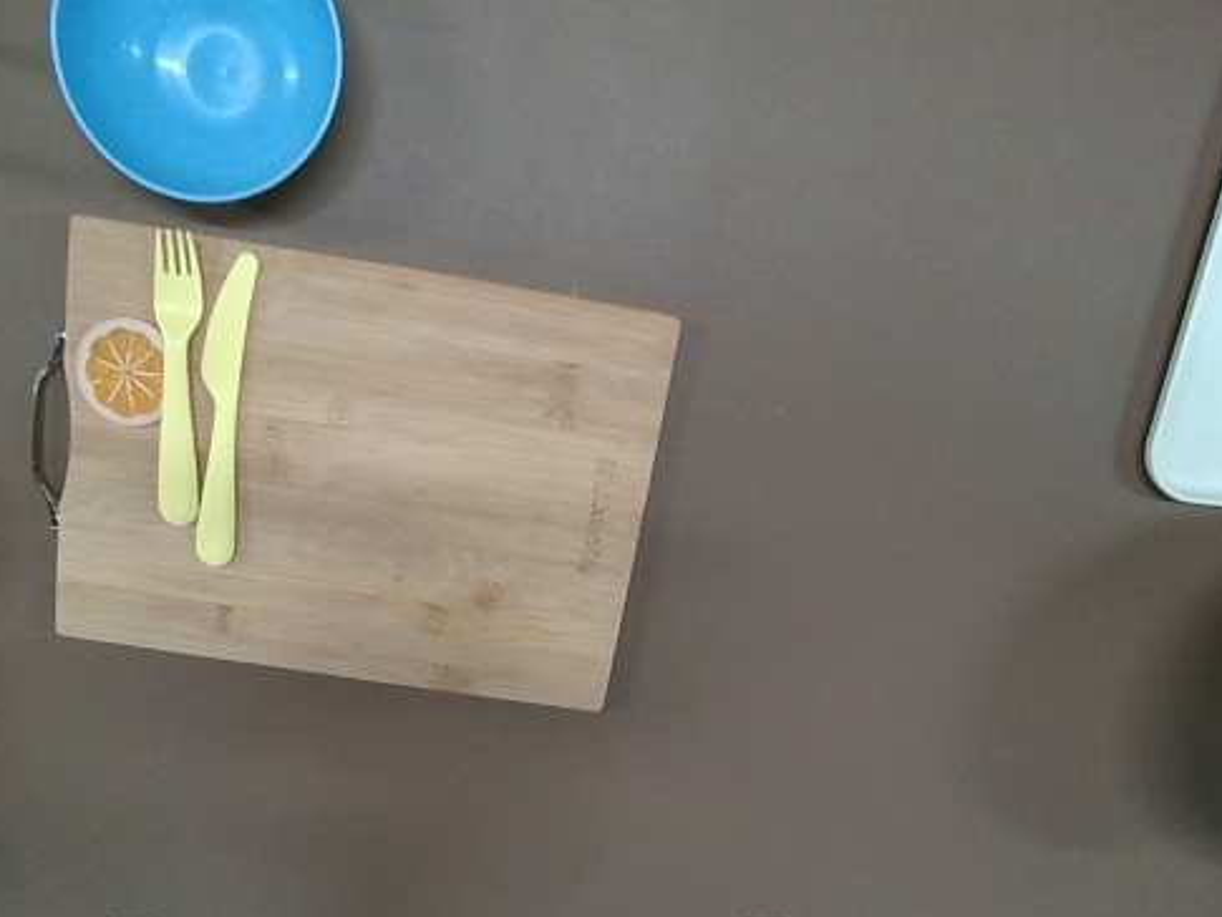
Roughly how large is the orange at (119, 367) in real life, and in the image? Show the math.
True size ≈ 5.6 cm
Edges: (119, 318), (119, 421)
Size in the image = 421 - 318 = 103 px
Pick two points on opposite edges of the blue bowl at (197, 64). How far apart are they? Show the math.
True size ≈ 13.4 cm
Edges: (59, 79), (341, 79)
Size in the image = 341 - 59 = 282 px
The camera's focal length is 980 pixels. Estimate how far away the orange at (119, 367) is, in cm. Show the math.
Depth = focal length × true size / size in the image = 980 × 5.6 / 103 = 53.3 cm
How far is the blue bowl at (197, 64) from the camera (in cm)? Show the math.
Depth = focal length × true size / size in the image = 980 × 13.4 / 282 = 46.6 cm
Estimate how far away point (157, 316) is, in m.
0.523
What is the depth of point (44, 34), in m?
0.500
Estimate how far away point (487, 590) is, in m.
0.579
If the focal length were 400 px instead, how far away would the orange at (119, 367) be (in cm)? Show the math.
Depth = focal length × true size / size in the image = 400 × 5.6 / 103 = 21.7 cm
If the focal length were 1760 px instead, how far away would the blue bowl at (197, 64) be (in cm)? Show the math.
Depth = focal length × true size / size in the image = 1760 × 13.4 / 282 = 83.6 cm
